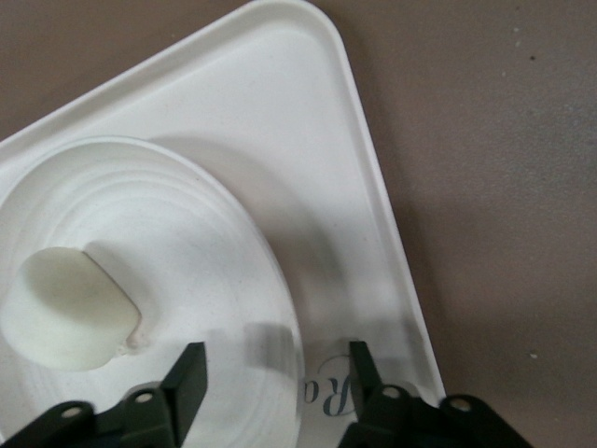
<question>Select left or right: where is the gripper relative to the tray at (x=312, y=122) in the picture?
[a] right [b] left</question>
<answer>b</answer>
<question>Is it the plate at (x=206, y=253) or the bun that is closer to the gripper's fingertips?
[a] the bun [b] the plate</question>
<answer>b</answer>
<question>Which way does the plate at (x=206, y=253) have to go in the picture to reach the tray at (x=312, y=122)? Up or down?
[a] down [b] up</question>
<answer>b</answer>
